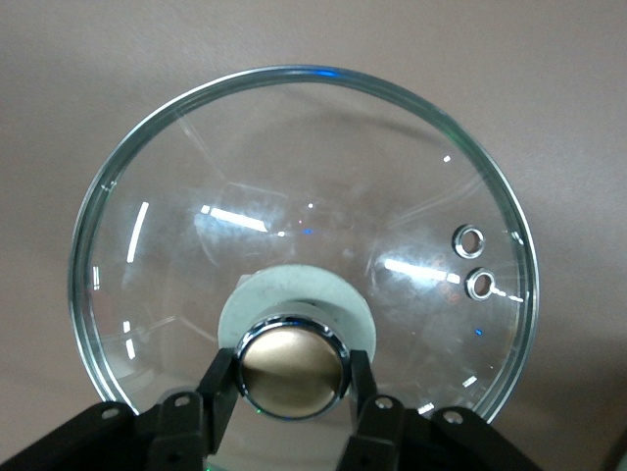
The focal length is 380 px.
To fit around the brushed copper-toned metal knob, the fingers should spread 4.3 centimetres.
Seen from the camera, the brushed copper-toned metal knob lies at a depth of 14.4 centimetres.
